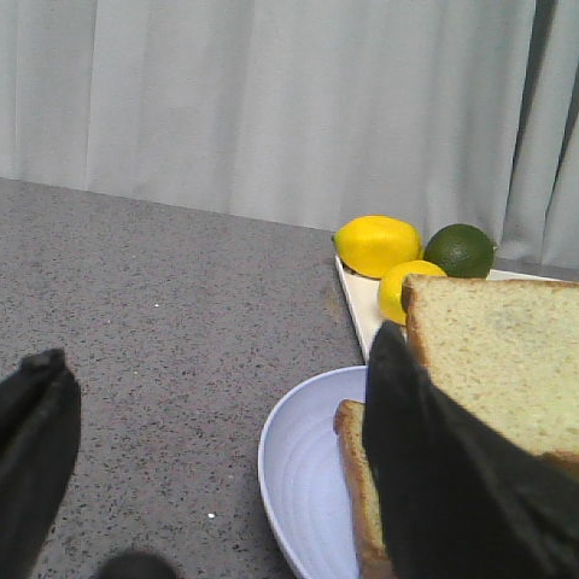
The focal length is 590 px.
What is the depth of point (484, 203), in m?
0.723
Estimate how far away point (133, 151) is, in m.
0.727
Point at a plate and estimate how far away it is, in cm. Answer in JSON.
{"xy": [303, 487], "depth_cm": 32.1}
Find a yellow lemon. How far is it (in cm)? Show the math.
Pixel: (375, 241)
Opposite edges: (341, 261), (411, 225)
Apparent span = sqrt((411 - 341)^2 + (261 - 225)^2) = 79 px
Physical span: about 7.9 cm
Depth = focal length * physical span / apparent span = 590 * 7.9 / 79 = 59.0 cm
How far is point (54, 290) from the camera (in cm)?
49.8
